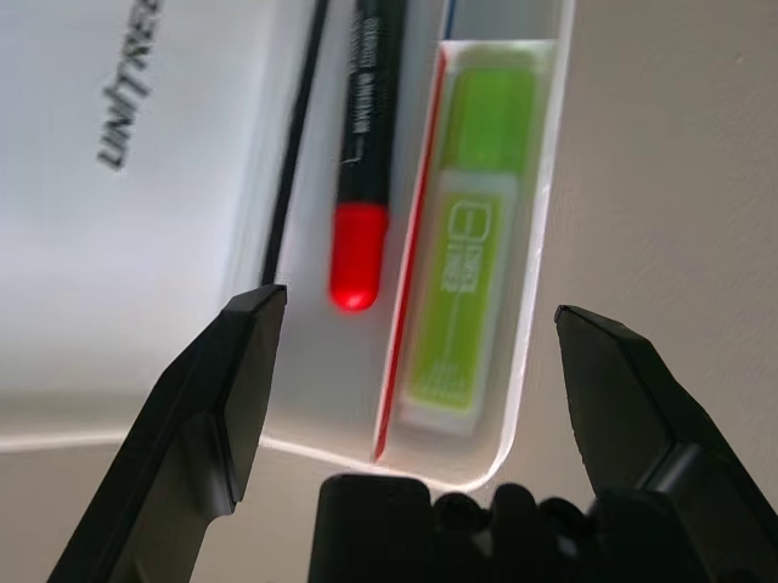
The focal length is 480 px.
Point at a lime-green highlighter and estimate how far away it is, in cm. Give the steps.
Pixel: (471, 203)
Edges: (437, 429), (492, 69)
Apparent size = sqrt((492 - 437)^2 + (429 - 69)^2) = 364 px
Real size ≈ 11.4 cm
Distance from the camera = focal length * real size / apparent size = 480 * 11.4 / 364 = 15.0 cm
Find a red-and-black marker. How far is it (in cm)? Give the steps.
Pixel: (379, 18)
Edges: (342, 152), (390, 156)
Apparent size = sqrt((390 - 342)^2 + (156 - 152)^2) = 48 px
Real size ≈ 1.6 cm
Distance from the camera = focal length * real size / apparent size = 480 * 1.6 / 48 = 16.0 cm
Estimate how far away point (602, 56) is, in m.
0.15
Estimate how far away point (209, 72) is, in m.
0.16
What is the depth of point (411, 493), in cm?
6.4
